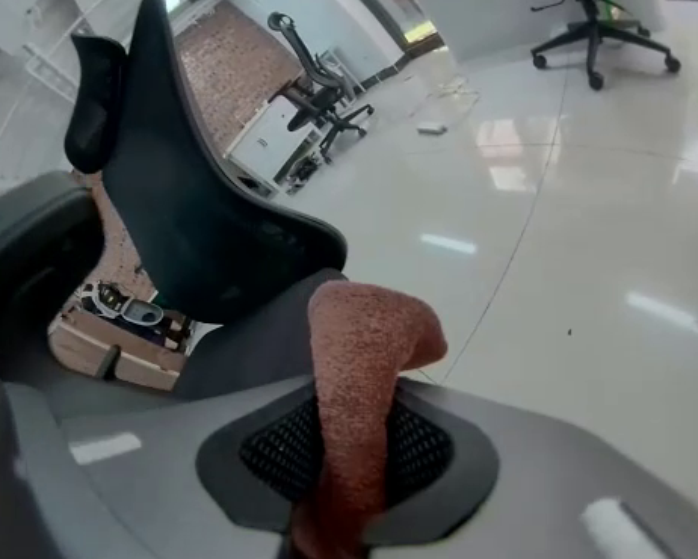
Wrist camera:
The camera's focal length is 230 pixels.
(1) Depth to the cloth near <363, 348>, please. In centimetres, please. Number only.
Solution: 8
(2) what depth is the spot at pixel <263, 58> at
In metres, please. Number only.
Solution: 2.28
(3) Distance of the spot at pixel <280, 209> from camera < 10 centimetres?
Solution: no
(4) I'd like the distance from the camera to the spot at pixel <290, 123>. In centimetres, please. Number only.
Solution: 163
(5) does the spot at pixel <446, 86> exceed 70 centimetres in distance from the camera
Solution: yes
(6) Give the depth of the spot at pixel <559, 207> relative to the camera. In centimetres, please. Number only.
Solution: 46
